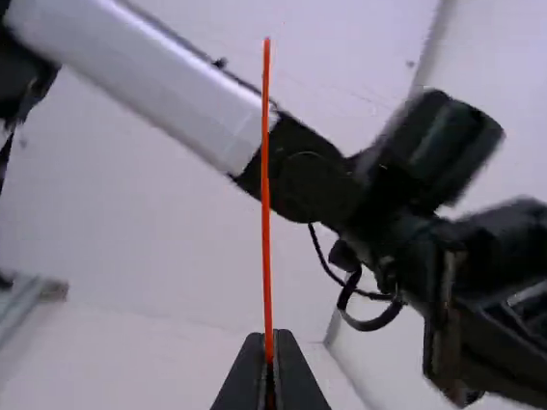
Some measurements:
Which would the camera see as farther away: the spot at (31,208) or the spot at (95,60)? the spot at (31,208)
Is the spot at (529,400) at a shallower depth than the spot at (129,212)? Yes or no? yes
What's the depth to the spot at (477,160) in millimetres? 242 millimetres
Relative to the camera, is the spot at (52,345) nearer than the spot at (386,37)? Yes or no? yes
